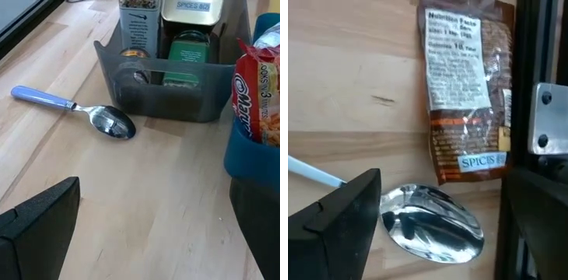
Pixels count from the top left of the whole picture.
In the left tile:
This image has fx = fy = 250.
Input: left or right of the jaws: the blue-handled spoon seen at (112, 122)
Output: left
